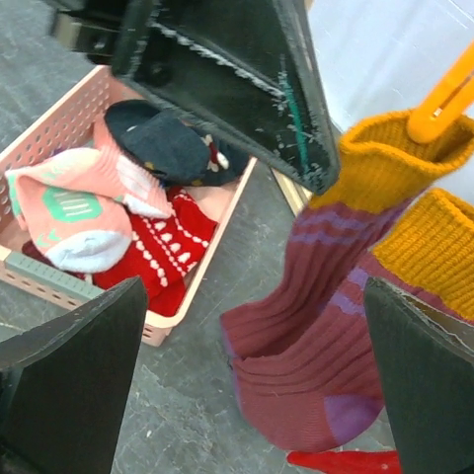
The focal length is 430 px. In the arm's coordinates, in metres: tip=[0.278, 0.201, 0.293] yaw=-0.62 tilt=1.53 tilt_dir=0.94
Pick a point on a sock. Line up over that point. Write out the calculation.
Sock: pixel (392, 167)
Where the gripper would land: (143, 445)
Gap right in the image ≈ 0.048 m
Gap up in the image ≈ 0.048 m
Image right, in the arm's axes = (cos(yaw), sin(yaw)) = (cos(-0.62), sin(-0.62)) = (0.814, -0.581)
Image up, in the arm's axes = (-sin(yaw), cos(yaw)) = (0.581, 0.814)
Move = gap right × image right + gap up × image up = 0.048 × (0.814, -0.581) + 0.048 × (0.581, 0.814) = (0.067, 0.011) m
New position = tip + move = (0.278, 0.201) + (0.067, 0.011) = (0.345, 0.212) m
Distance to move = √(0.067² + 0.011²) = 0.068 m
Lined up before the move (within 0.02 m)? 0.068 ≥ 0.02, so no
